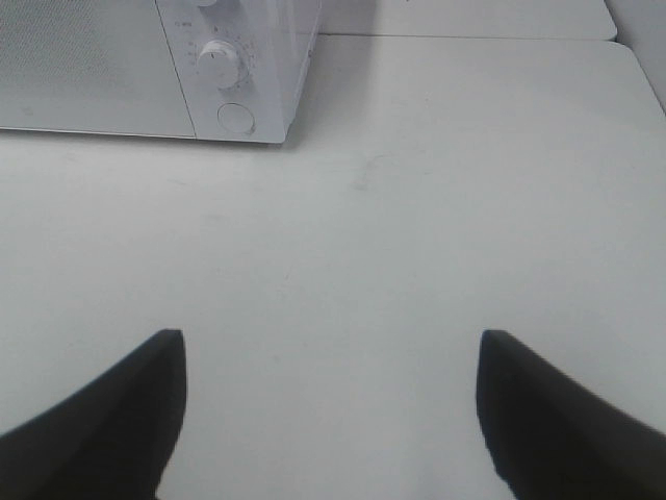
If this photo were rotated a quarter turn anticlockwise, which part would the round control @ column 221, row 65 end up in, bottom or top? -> bottom
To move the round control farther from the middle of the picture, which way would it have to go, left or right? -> left
